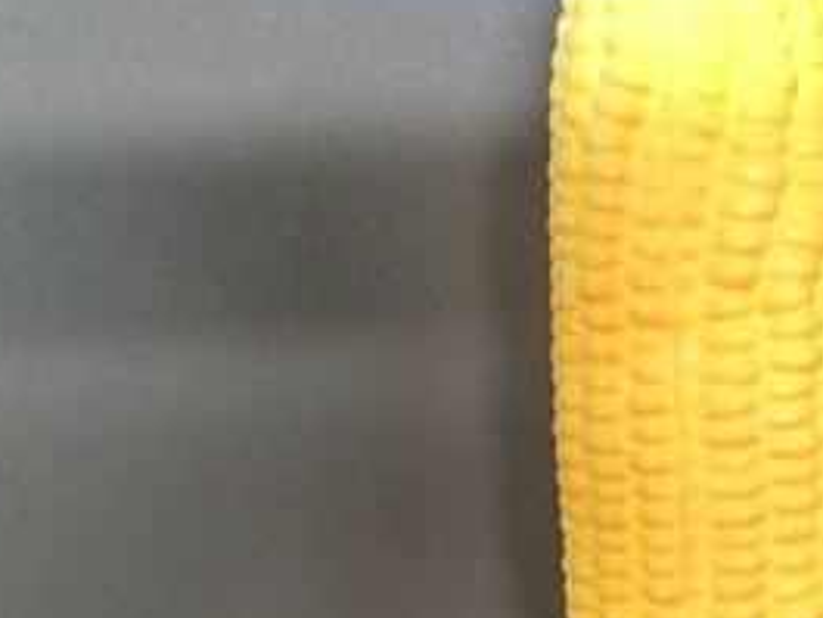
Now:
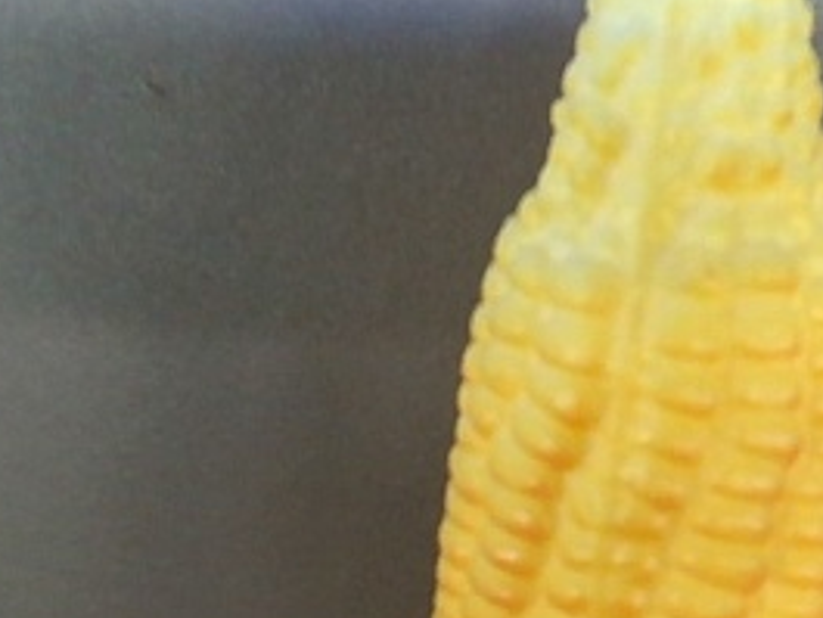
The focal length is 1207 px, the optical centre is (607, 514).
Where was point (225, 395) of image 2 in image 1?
[369, 191]
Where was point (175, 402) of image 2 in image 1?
[333, 202]
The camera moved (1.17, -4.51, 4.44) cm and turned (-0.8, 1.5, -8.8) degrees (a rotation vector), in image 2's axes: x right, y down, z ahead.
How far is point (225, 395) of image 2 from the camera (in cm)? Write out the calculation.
In image 1: (369, 191)
Lens distortion: small
Corrected for the turn = (369, 191) rotated by (0.8, -1.5, 8.8) degrees = (389, 136)
Parallax in y = 136 − 395 = -259 px
Pixels from centre = 136 − 514 = -378 px
Depth = (focal length × move down − pixels from centre × move ahead) ÷ parallax = (1207 × (-4.51) − (-378) × 4.44) ÷ (-259) = (-5443.57 − (-1678.32)) ÷ (-259) = -3765.25 ÷ (-259) = 14.5 cm
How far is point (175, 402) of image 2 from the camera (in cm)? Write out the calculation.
In image 1: (333, 202)
Lens distortion: small
Corrected for the turn = (333, 202) rotated by (0.8, -1.5, 8.8) degrees = (351, 141)
Parallax in y = 141 − 402 = -261 px
Pixels from centre = 141 − 514 = -373 px
Depth = (focal length × move down − pixels from centre × move ahead) ÷ parallax = (1207 × (-4.51) − (-373) × 4.44) ÷ (-261) = (-5443.57 − (-1656.12)) ÷ (-261) = -3787.45 ÷ (-261) = 14.5 cm
